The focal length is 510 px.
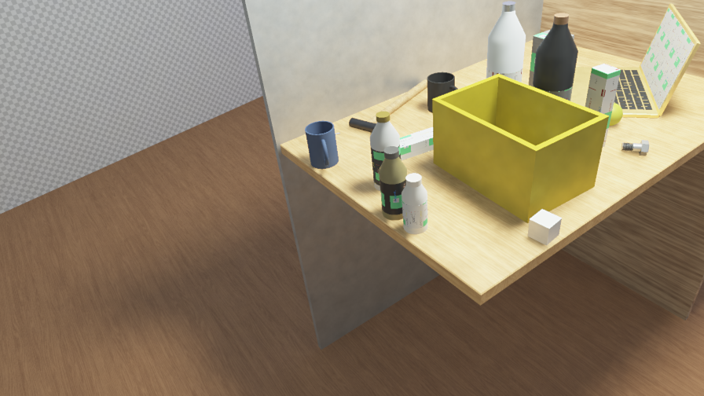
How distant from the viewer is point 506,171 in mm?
1027

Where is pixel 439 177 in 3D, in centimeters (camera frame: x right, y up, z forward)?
(20.5, 4.7, 119.6)

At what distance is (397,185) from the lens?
103.3 centimetres

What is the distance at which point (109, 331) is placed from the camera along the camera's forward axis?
209.9 cm

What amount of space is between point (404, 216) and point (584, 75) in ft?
2.861

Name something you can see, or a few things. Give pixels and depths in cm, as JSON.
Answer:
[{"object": "bolt", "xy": [636, 147], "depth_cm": 117.6}, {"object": "mug", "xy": [322, 144], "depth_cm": 121.6}, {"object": "hammer", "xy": [390, 108], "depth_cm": 146.7}, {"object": "bottle", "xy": [415, 205], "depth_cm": 99.8}]

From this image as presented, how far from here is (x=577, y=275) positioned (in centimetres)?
207.8

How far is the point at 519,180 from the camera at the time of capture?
1.003 m

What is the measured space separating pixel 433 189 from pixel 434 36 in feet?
2.062

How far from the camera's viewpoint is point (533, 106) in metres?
1.154

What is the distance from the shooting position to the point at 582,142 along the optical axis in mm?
1001

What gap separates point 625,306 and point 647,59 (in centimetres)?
93.8

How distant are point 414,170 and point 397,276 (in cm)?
84.5

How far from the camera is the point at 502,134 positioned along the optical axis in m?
0.996

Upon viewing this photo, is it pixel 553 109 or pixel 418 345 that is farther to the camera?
pixel 418 345

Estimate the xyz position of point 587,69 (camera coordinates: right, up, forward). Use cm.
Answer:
(71.9, 39.3, 156.5)

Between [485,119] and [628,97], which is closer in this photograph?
[485,119]

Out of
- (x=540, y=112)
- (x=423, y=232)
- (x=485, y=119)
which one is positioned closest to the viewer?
(x=423, y=232)
